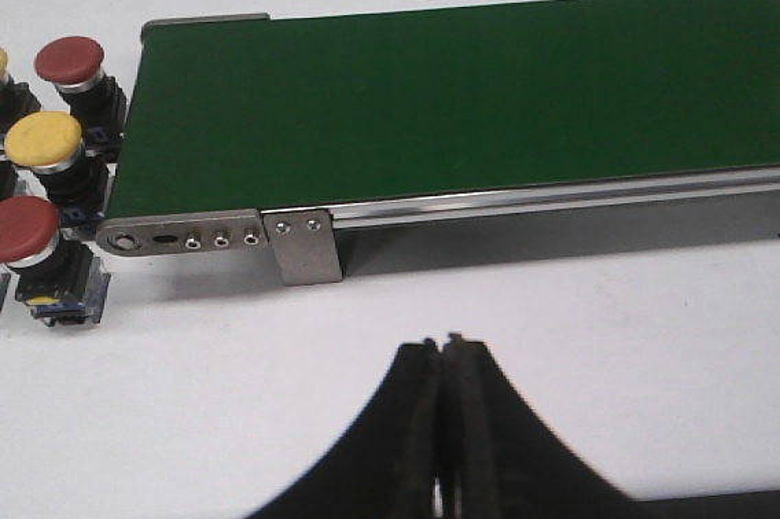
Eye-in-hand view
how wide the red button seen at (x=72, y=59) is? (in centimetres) 3.7 centimetres
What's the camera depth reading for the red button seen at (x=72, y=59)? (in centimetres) 39.7 centimetres
